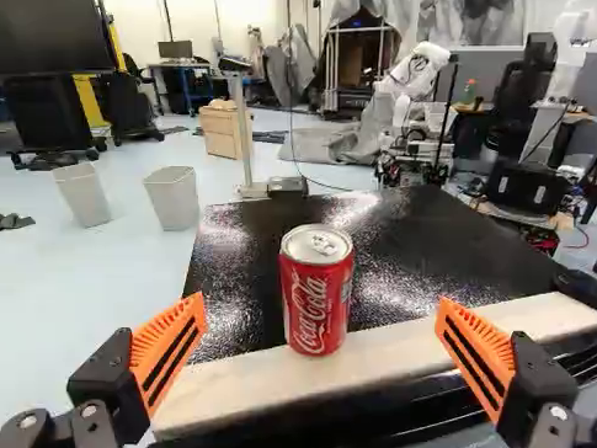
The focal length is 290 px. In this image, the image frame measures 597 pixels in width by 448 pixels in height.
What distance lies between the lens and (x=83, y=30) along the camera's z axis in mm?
2874

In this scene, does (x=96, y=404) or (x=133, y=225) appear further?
(x=133, y=225)

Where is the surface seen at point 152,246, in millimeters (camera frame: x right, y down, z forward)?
(-930, 150, 1969)

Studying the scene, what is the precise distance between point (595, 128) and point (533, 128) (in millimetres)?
1540

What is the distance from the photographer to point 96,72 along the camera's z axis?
3005 millimetres

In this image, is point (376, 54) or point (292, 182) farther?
point (376, 54)

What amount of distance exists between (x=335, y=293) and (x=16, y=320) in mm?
1840

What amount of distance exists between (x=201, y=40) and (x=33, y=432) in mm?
7772

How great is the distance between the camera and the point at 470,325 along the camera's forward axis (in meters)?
0.138

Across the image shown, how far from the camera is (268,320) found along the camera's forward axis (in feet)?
0.980

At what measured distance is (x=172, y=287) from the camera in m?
1.602

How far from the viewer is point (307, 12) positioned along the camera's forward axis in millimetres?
7596

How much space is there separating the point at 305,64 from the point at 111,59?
200.77 inches

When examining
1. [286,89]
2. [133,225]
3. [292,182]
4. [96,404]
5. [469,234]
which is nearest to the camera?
[96,404]

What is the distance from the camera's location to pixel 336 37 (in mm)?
4497

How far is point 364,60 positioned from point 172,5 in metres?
3.869

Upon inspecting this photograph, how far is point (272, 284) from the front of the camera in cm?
34.7

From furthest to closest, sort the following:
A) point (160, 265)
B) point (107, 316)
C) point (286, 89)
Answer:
point (286, 89) → point (160, 265) → point (107, 316)

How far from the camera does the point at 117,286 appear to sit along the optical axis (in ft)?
5.329

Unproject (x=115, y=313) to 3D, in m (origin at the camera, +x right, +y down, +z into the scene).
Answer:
(-0.862, 0.425, 1.450)

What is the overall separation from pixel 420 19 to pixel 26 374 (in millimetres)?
4001

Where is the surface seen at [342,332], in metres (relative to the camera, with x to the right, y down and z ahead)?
(0.039, 0.095, 0.250)

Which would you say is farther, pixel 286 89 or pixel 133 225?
pixel 286 89
